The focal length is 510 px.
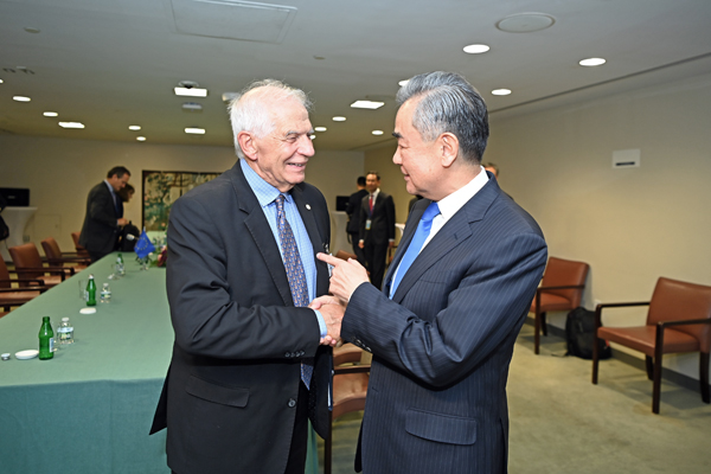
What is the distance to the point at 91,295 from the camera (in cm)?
348

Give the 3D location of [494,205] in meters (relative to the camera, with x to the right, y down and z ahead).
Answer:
(0.39, -0.09, 1.43)

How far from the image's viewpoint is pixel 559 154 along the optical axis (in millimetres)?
6605

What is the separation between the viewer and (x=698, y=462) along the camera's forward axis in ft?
11.1

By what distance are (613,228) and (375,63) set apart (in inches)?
131

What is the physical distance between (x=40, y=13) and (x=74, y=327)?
2211mm

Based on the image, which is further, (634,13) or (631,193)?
(631,193)

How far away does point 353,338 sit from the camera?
4.65 feet

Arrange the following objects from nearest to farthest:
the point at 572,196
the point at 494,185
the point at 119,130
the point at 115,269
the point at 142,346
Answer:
the point at 494,185, the point at 142,346, the point at 115,269, the point at 572,196, the point at 119,130

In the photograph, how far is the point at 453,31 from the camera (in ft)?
12.1

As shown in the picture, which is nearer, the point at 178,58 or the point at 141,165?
the point at 178,58

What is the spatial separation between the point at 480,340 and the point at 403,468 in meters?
0.46

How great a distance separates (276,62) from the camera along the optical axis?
15.5 feet

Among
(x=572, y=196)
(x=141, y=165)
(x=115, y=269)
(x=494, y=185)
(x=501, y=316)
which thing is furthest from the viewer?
(x=141, y=165)

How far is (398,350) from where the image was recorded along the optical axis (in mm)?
1297

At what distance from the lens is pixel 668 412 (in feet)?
13.9

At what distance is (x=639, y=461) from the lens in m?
3.40

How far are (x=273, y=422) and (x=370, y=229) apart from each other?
6.83 meters

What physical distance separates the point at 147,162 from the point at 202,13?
11.6 m

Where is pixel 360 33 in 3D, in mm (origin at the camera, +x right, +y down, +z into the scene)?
(40, -1516, 3797)

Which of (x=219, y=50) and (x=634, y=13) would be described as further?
(x=219, y=50)

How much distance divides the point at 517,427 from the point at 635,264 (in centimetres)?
269

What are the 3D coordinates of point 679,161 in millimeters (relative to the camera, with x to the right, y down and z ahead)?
(3198, -743, 5023)
